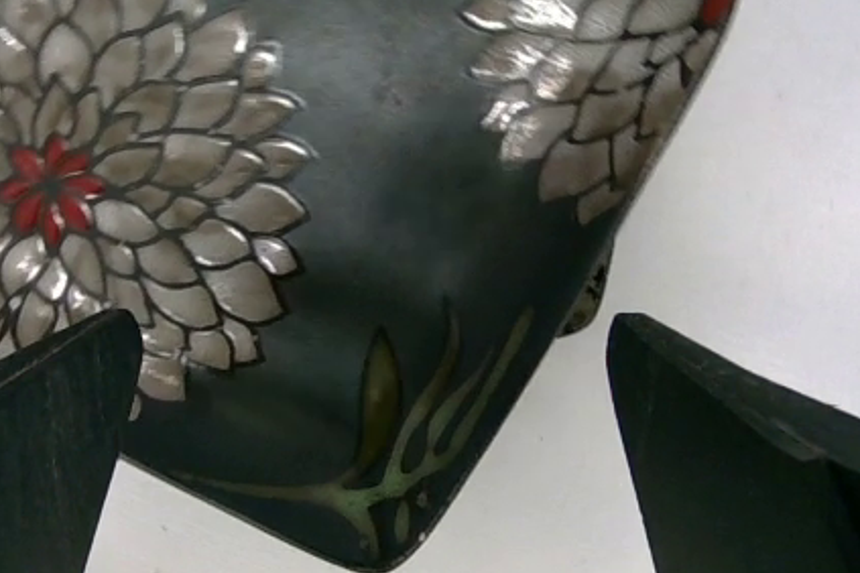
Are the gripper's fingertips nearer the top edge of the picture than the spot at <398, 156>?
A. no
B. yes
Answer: A. no
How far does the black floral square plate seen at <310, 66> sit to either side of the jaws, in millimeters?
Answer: left 20 millimeters
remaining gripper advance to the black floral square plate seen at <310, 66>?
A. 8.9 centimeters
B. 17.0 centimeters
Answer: A. 8.9 centimeters
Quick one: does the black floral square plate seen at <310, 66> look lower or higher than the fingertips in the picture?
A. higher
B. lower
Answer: A. higher
